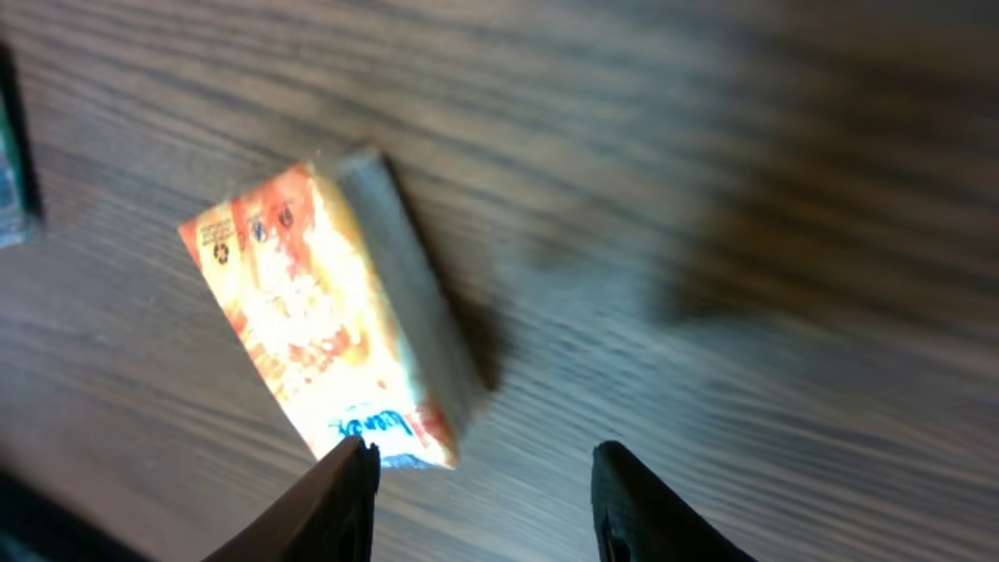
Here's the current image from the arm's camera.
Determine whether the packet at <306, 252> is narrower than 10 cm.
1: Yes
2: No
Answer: 1
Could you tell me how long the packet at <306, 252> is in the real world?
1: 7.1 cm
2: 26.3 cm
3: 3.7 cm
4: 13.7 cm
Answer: 1
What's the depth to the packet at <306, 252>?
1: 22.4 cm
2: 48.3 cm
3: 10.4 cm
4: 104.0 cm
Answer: 3
